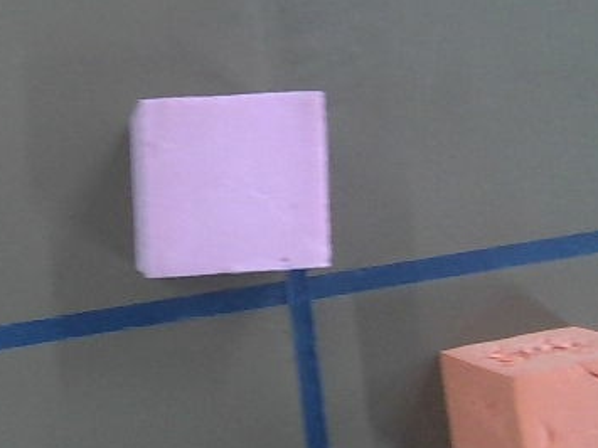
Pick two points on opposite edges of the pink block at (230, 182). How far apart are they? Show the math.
True size ≈ 5.9 cm
Opposite edges: (226, 96), (235, 271)
Size in the image = √((235 - 226)² + (271 - 96)²) = 175 px
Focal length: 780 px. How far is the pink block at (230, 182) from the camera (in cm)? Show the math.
Distance = focal length · true size / size in the image = 780 · 5.9 / 175 = 26.3 cm
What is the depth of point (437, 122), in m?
0.335
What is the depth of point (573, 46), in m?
0.343
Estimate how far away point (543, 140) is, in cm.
34.2
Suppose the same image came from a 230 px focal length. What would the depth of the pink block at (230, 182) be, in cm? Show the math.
Distance = focal length · true size / size in the image = 230 · 5.9 / 175 = 7.8 cm
